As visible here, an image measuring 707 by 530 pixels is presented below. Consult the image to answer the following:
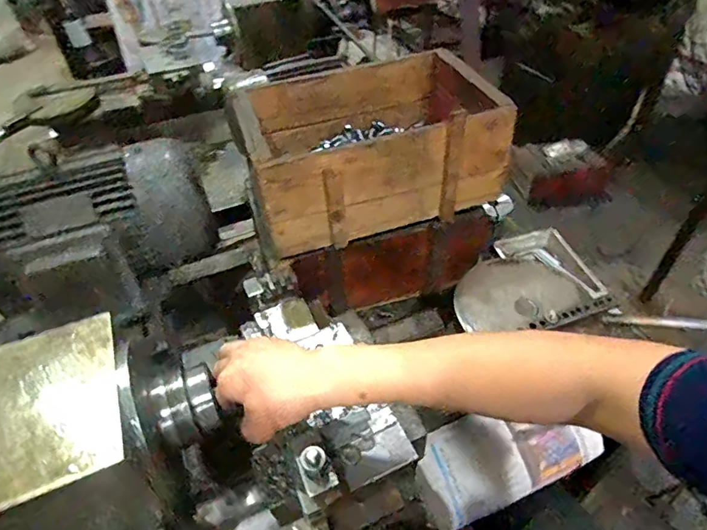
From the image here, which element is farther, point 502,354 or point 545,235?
point 545,235

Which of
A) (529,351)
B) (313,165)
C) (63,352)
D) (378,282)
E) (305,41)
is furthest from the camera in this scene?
(305,41)

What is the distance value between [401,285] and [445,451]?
29.1 centimetres

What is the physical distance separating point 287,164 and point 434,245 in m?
0.308

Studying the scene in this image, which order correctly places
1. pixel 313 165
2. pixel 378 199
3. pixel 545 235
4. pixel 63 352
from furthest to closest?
pixel 545 235 → pixel 378 199 → pixel 313 165 → pixel 63 352

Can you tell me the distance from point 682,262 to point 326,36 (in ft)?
4.543

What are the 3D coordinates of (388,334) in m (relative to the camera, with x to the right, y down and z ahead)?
(0.047, 0.092, 0.616)

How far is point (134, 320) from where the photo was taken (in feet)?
2.155

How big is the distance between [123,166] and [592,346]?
2.020 ft

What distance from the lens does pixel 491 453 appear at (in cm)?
60.2

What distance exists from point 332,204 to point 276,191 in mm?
80

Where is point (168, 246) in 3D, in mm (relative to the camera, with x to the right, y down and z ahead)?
(-269, -27, 683)

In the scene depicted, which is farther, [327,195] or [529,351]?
[327,195]

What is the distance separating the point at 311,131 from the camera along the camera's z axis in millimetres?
818

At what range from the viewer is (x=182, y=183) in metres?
0.684

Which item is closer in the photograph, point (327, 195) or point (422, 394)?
point (422, 394)

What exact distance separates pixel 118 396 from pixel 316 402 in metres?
0.161

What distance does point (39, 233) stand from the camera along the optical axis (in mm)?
602

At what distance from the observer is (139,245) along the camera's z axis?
656mm

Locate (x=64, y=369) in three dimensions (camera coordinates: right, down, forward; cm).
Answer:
(-24.8, 9.0, 40.4)

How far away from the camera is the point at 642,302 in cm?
170.5

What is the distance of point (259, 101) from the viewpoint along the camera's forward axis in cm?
76.8

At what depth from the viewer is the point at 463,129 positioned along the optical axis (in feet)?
2.013
